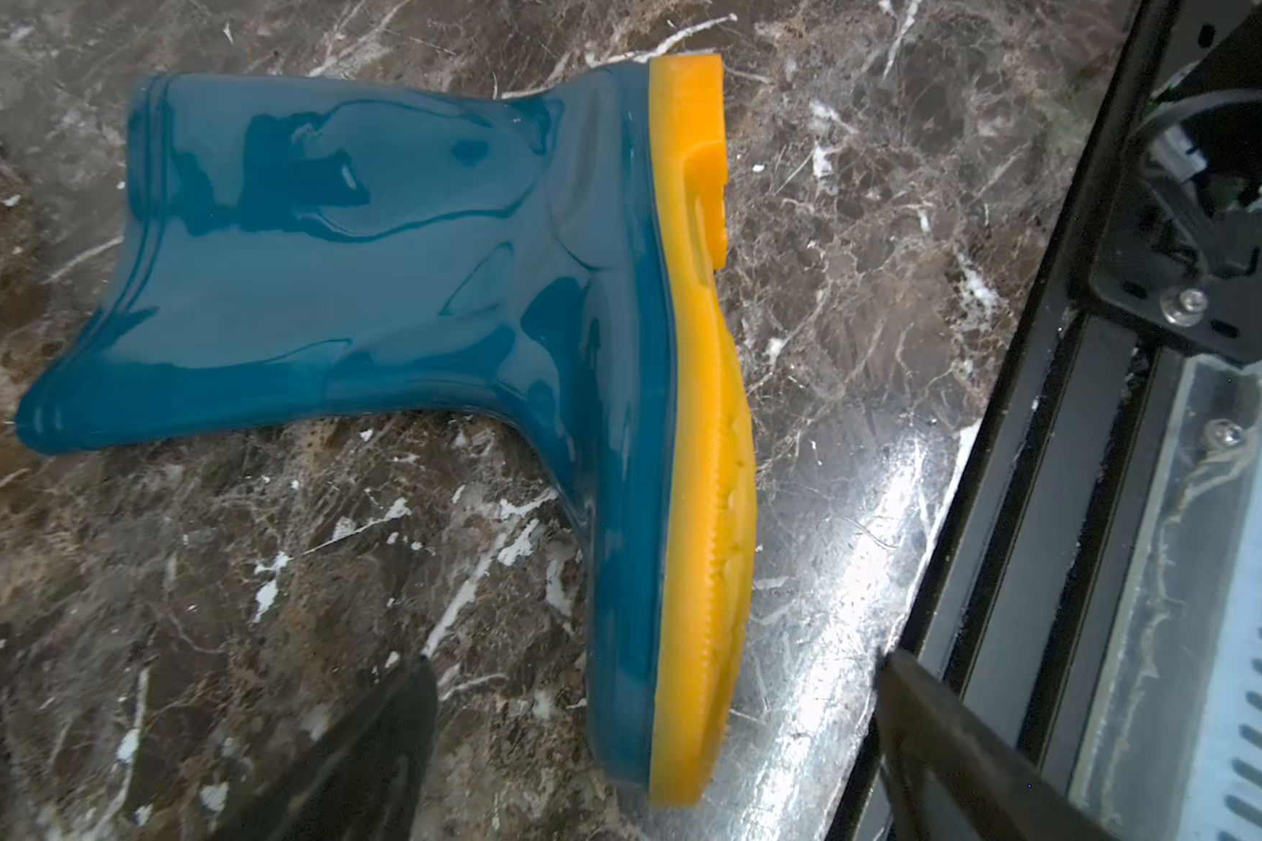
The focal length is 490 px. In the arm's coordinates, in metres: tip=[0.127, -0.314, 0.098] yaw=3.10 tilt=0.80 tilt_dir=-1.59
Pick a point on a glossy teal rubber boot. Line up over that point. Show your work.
Glossy teal rubber boot: pixel (385, 248)
Where the gripper would land: (654, 667)
Error right in the picture ≈ -0.112 m
Error up in the picture ≈ 0.139 m
Picture right, in the arm's axes = (cos(yaw), sin(yaw)) = (cos(3.10), sin(3.10)) = (-0.999, 0.042)
Picture up, in the arm's axes = (-sin(yaw), cos(yaw)) = (-0.042, -0.999)
Move = error right · picture right + error up · picture up = -0.112 · (-0.999, 0.042) + 0.139 · (-0.042, -0.999) = (0.106, -0.144) m
Target = tip + move = (0.127, -0.314) + (0.106, -0.144) = (0.233, -0.458) m
Length of the move = √(0.106² + (-0.144)²) = 0.179 m
Lined up to begin with (within 0.02 m)? 0.179 ≥ 0.02, so no
